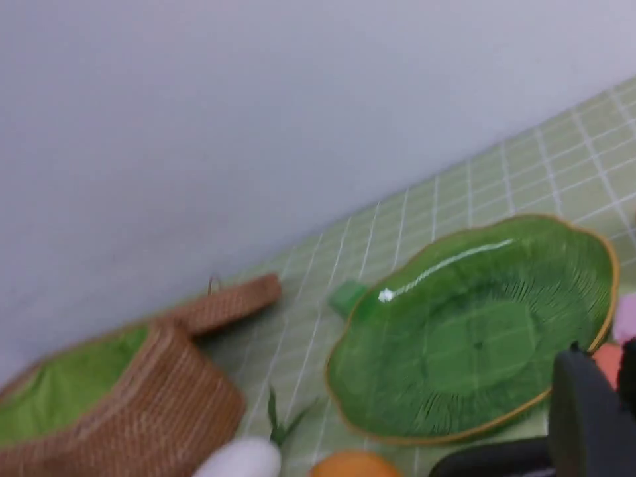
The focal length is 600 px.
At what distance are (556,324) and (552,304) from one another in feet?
0.079

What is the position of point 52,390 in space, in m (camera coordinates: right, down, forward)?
(-0.287, 0.165, 0.679)

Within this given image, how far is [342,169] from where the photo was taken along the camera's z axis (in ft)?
2.726

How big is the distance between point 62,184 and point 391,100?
0.504 meters

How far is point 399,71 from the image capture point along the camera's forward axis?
733 millimetres

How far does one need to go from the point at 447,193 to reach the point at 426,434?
0.381m

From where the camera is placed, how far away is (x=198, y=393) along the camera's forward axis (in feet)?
1.835

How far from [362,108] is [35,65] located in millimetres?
425

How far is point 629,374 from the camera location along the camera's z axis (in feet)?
0.328

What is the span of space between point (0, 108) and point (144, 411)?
552 mm

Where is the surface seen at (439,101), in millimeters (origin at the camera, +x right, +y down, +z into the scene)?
(152, -172, 748)

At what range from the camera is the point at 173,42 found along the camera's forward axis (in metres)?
0.768

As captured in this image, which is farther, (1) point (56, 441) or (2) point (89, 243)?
(2) point (89, 243)

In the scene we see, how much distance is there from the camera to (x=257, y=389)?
63.1 cm

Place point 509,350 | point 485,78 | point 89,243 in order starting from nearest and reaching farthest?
point 509,350
point 485,78
point 89,243

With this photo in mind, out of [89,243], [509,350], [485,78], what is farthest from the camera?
[89,243]

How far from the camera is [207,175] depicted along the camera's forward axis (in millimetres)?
876

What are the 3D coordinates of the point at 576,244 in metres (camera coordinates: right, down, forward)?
(0.205, 0.005, 0.465)

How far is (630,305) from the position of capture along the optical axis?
373 mm

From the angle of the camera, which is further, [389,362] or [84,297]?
[84,297]

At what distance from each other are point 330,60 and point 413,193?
20.5 cm

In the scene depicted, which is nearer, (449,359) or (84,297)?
(449,359)

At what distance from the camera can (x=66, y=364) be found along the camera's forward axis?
672 millimetres
